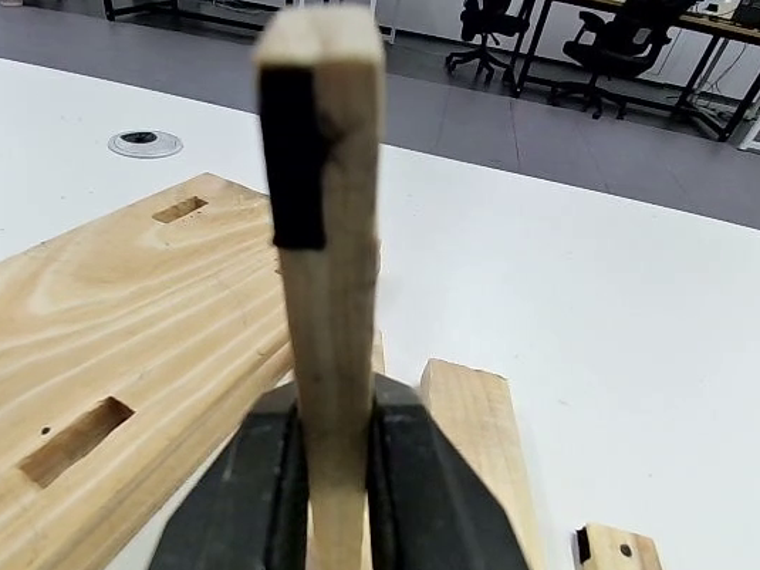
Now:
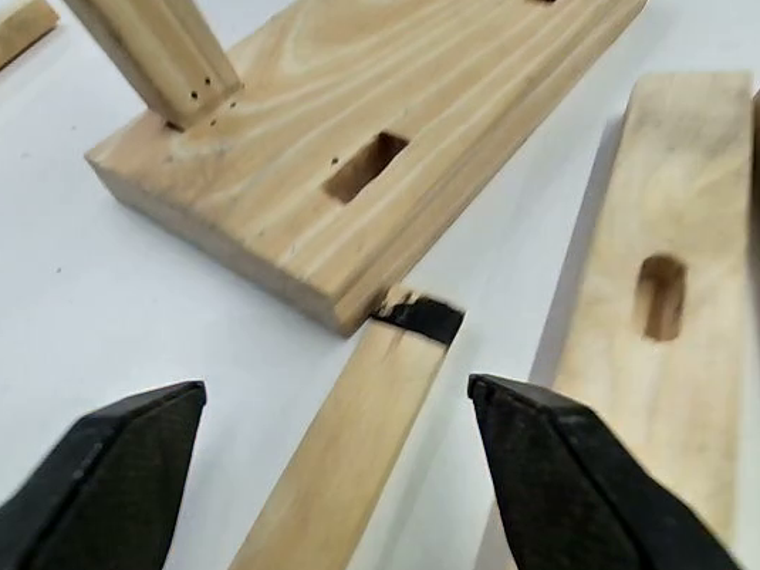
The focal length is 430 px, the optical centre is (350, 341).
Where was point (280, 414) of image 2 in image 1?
out of view
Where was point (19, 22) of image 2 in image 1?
out of view
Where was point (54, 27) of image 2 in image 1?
out of view
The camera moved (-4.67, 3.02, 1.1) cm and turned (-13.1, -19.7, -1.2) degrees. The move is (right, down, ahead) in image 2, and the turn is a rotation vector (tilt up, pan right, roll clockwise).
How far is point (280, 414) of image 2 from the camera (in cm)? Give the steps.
Same point in image 1: out of view, so can't triangulate
Depth by eye ≈ 13.3 cm
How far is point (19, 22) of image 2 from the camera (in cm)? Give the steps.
Same point in image 1: out of view, so can't triangulate
Depth by eye ≈ 28.2 cm
